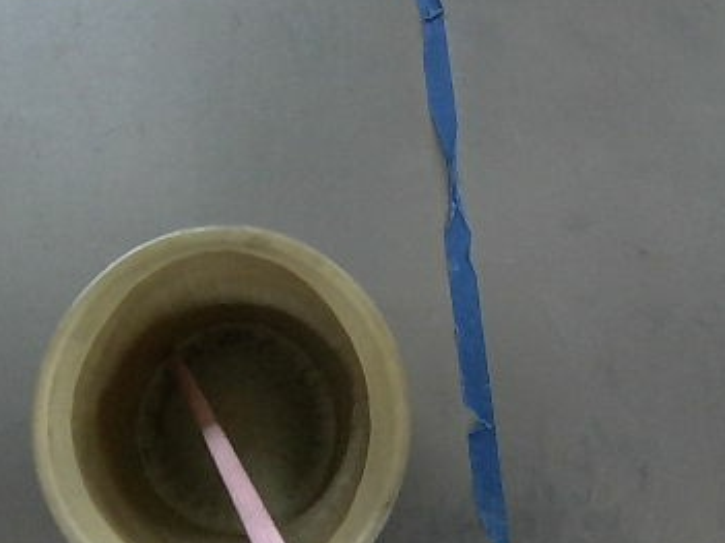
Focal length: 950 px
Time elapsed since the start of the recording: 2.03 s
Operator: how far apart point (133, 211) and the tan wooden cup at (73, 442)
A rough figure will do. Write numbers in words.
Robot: Fourteen centimetres
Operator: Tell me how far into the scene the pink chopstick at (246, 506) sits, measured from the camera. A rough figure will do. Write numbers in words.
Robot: Twenty-two centimetres
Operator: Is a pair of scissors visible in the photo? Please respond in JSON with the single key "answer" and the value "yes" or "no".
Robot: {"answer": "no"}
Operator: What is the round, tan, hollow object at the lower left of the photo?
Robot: A cup or similar container
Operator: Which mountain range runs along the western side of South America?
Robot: The Andes run along the western side of South America.
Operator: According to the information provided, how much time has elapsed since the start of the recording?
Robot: The time elapsed since the start of the recording is 2.03 s.
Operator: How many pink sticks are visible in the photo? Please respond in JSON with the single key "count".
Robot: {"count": 1}
